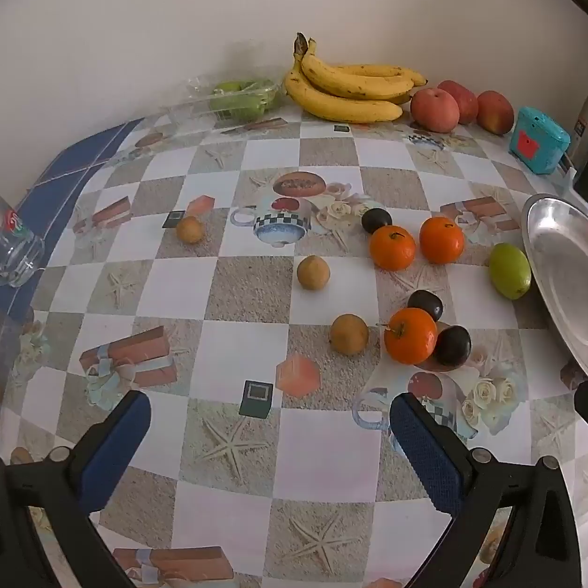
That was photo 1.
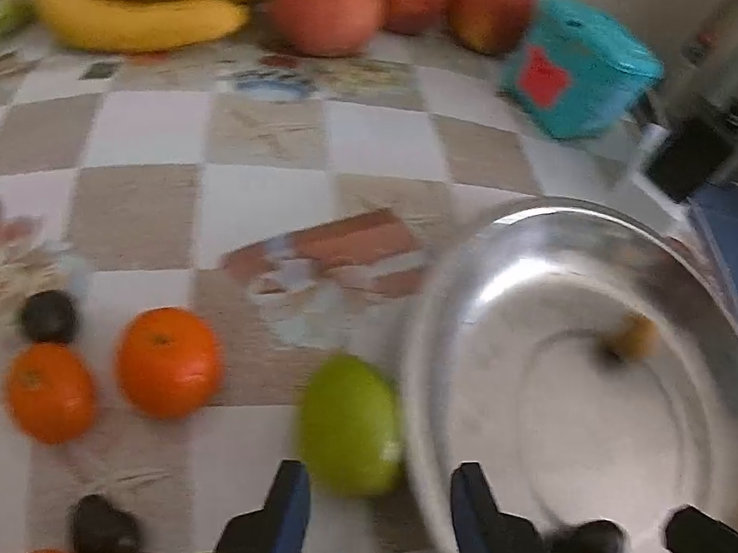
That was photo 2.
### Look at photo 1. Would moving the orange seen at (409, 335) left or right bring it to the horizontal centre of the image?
left

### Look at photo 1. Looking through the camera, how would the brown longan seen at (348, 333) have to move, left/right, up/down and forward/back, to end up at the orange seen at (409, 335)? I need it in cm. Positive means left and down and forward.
[-3.5, 0.0, -1.9]

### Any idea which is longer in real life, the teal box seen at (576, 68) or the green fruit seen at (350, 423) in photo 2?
teal box

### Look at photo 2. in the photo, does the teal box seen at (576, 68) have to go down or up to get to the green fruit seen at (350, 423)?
down

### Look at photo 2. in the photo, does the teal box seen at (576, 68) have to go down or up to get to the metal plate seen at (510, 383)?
down

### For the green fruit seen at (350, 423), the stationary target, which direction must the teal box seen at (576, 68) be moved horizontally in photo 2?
left

